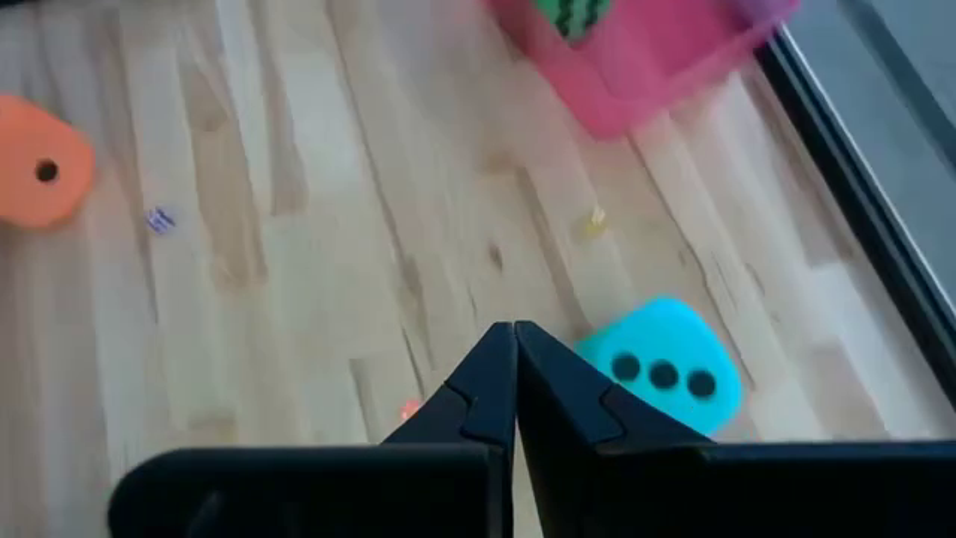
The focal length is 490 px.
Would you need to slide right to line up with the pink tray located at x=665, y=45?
yes
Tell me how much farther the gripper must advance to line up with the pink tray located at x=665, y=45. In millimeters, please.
approximately 377mm
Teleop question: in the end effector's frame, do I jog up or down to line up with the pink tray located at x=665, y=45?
up
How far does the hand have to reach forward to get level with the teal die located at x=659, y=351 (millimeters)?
approximately 148mm
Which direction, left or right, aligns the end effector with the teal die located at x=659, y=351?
right
